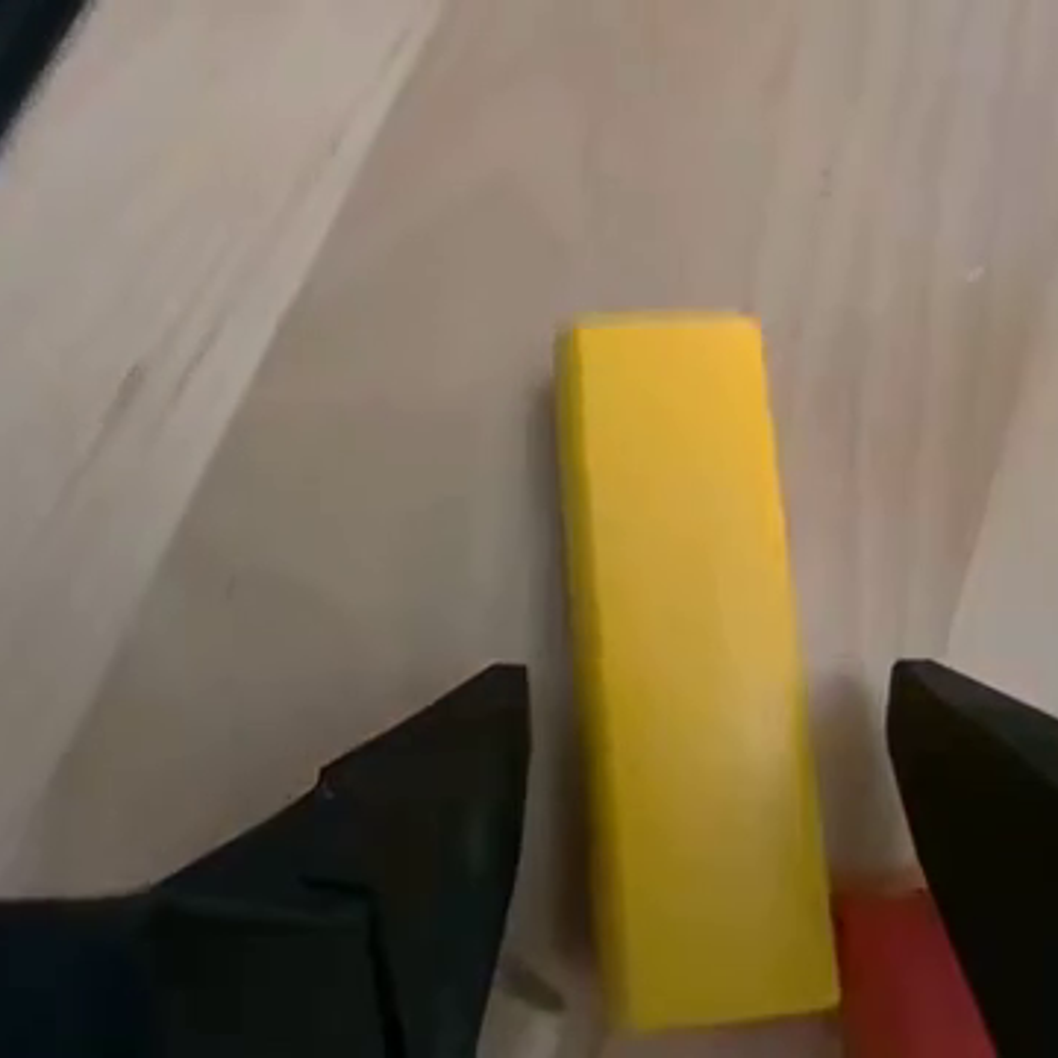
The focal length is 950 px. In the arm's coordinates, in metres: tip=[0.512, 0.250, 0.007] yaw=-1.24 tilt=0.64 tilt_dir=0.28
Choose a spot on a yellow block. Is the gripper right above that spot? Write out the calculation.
Yellow block: pixel (689, 674)
Spot straight below the gripper: (715, 693)
Gap right in the image ~ -0.004 m
Gap up in the image ~ 0.000 m
Image right, in the arm's axes = (cos(yaw), sin(yaw)) = (cos(-1.24), sin(-1.24)) = (0.325, -0.946)
Image up, in the arm's axes = (-sin(yaw), cos(yaw)) = (0.946, 0.325)
Move = gap right * image right + gap up * image up = -0.004 * (0.325, -0.946) + 0.000 * (0.946, 0.325) = (-0.001, 0.004) m
Goal = tip + move = (0.512, 0.250) + (-0.001, 0.004) = (0.511, 0.254) m
Distance to move = sqrt((-0.001)**2 + 0.004**2) = 0.004 m
Lined up (within 0.02 m)? 0.004 < 0.02, so yes
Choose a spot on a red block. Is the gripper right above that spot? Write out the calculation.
Red block: pixel (909, 971)
Spot straight below the gripper: (715, 693)
Gap right in the image ~ 0.020 m
Gap up in the image ~ -0.030 m
Image right, in the arm's axes = (cos(yaw), sin(yaw)) = (cos(-1.24), sin(-1.24)) = (0.325, -0.946)
Image up, in the arm's axes = (-sin(yaw), cos(yaw)) = (0.946, 0.325)
Move = gap right * image right + gap up * image up = 0.020 * (0.325, -0.946) + (-0.030) * (0.946, 0.325) = (-0.022, -0.029) m
Goal = tip + move = (0.512, 0.250) + (-0.022, -0.029) = (0.490, 0.221) m
Distance to move = sqrt((-0.022)**2 + (-0.029)**2) = 0.036 m
Lined up (within 0.02 m)? 0.036 >= 0.02, so no
